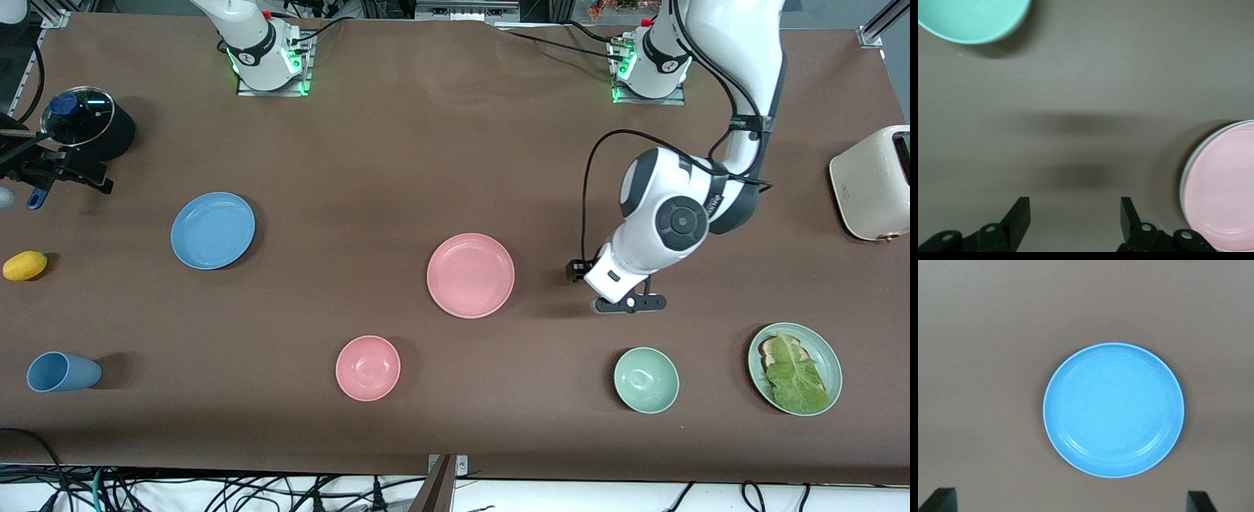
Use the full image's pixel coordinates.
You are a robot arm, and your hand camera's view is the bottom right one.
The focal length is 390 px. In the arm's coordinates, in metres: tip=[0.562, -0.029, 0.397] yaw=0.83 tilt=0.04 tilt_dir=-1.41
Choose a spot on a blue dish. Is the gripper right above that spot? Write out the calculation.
Blue dish: pixel (1113, 410)
Where the gripper would land: (1096, 360)
Gap right in the image ≈ 0.022 m
Gap up in the image ≈ -0.073 m
Image right, in the arm's axes = (cos(yaw), sin(yaw)) = (cos(0.83), sin(0.83)) = (0.675, 0.738)
Image up, in the arm's axes = (-sin(yaw), cos(yaw)) = (-0.738, 0.675)
Move = gap right * image right + gap up * image up = 0.022 * (0.675, 0.738) + (-0.073) * (-0.738, 0.675) = (0.069, -0.033) m
Target = tip + move = (0.562, -0.029) + (0.069, -0.033) = (0.631, -0.062) m
Length of the move = sqrt(0.069^2 + (-0.033)^2) = 0.076 m
Lined up (within 0.02 m)? 0.076 >= 0.02, so no
